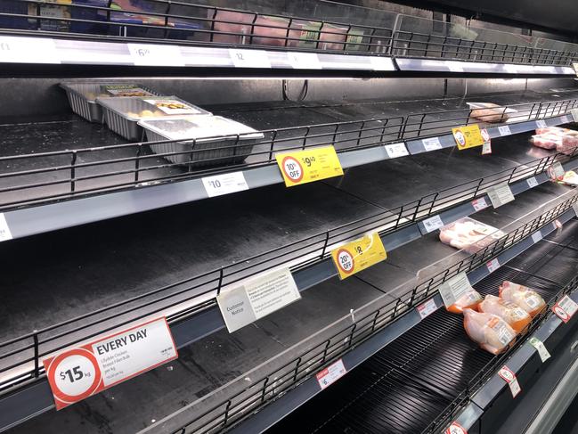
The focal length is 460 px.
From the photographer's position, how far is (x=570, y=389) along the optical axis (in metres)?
2.21

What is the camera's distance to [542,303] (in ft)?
7.69

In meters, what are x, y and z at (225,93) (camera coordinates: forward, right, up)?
(1.63, -0.22, 0.43)

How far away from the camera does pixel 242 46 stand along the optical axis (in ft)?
3.44

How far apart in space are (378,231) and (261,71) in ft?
2.03

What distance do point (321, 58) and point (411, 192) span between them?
0.87 m

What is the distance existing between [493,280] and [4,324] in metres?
2.49

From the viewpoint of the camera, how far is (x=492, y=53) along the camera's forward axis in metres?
2.11

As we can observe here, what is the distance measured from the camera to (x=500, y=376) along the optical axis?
194cm

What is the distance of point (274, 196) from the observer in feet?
5.42

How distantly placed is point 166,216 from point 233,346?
44 cm

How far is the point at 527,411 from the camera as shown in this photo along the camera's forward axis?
7.04 feet

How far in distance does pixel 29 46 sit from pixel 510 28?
10.3 feet

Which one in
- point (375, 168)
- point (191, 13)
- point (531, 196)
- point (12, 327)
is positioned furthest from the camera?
point (531, 196)

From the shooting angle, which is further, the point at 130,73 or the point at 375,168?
the point at 375,168

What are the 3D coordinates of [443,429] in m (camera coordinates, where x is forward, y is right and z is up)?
(1.61, 0.54, -0.74)

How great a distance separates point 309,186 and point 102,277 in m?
0.92

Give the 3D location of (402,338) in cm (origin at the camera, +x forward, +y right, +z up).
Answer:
(207, 51, -54)

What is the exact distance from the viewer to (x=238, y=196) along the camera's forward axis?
162cm

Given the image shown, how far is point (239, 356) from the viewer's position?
1.24 m

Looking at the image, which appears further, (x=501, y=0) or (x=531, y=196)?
(x=531, y=196)

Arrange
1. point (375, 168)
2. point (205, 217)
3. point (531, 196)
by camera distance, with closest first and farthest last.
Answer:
1. point (205, 217)
2. point (375, 168)
3. point (531, 196)

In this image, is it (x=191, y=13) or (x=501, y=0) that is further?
(x=501, y=0)
